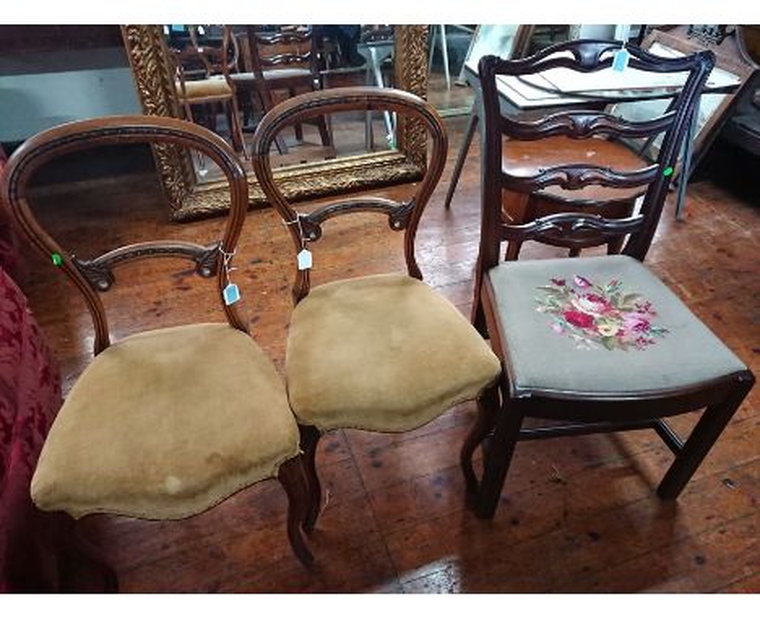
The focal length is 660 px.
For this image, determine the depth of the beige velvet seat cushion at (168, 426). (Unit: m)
Approximately 1.081 m.
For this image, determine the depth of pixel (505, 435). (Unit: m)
Approximately 1.210 m.
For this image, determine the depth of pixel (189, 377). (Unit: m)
Approximately 1.159 m.
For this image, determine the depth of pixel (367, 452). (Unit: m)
Approximately 1.555 m.
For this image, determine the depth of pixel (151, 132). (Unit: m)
Approximately 1.099 m.
